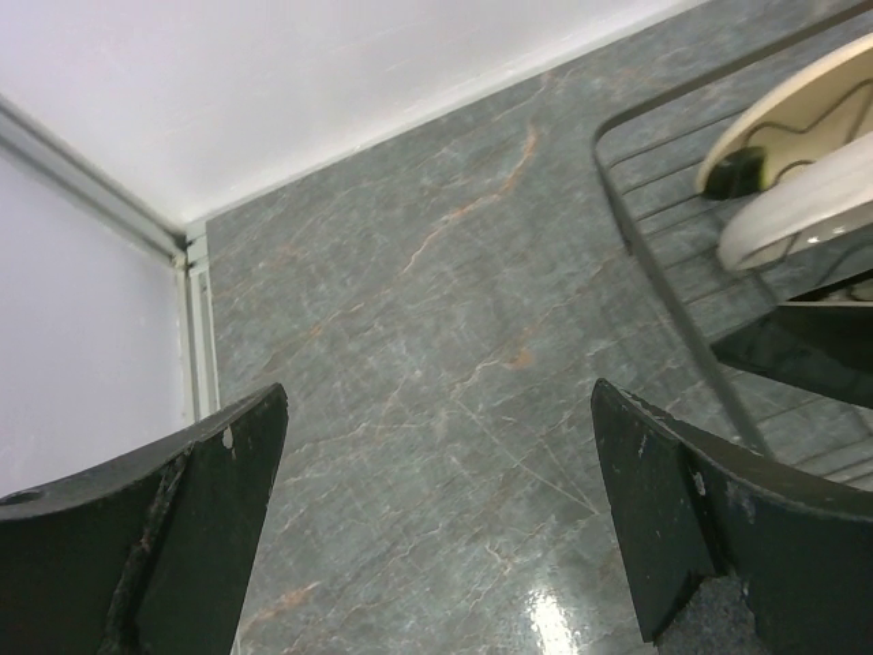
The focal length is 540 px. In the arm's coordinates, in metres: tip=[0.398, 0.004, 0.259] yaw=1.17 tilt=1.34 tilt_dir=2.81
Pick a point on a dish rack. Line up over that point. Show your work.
Dish rack: pixel (669, 280)
Where the gripper would land: (555, 506)
Error right in the picture ≈ 0.098 m
Error up in the picture ≈ 0.149 m
Picture right, in the arm's axes = (cos(yaw), sin(yaw)) = (cos(1.17), sin(1.17)) = (0.390, 0.921)
Picture up, in the arm's axes = (-sin(yaw), cos(yaw)) = (-0.921, 0.390)
Move = error right × picture right + error up × picture up = 0.098 × (0.390, 0.921) + 0.149 × (-0.921, 0.390) = (-0.099, 0.148) m
Goal = tip + move = (0.398, 0.004) + (-0.099, 0.148) = (0.299, 0.152) m
Length of the move = √((-0.099)² + 0.148²) = 0.178 m
Lined up already (within 0.02 m)? 0.178 ≥ 0.02, so no
